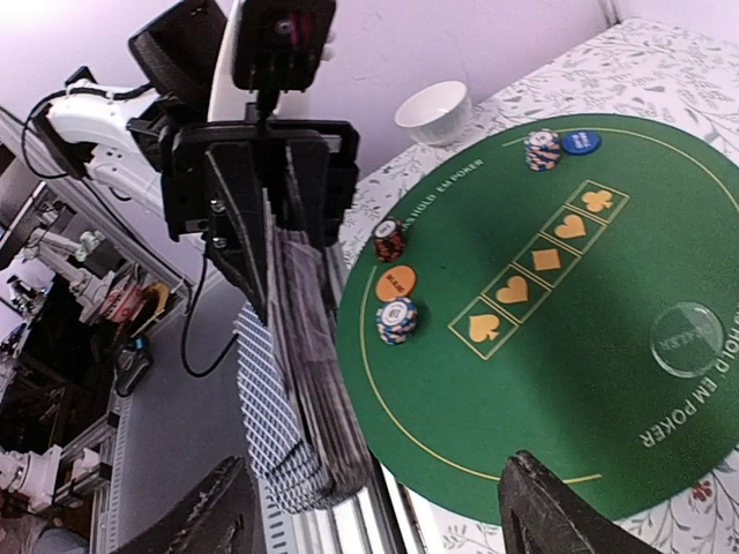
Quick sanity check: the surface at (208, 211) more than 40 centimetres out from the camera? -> Nope
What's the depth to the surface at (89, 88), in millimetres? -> 305 millimetres
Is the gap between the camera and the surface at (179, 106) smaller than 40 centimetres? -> Yep
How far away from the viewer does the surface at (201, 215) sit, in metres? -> 0.188 metres
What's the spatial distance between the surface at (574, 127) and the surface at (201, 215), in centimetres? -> 45.7 centimetres
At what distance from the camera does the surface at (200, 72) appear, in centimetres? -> 19.2 centimetres
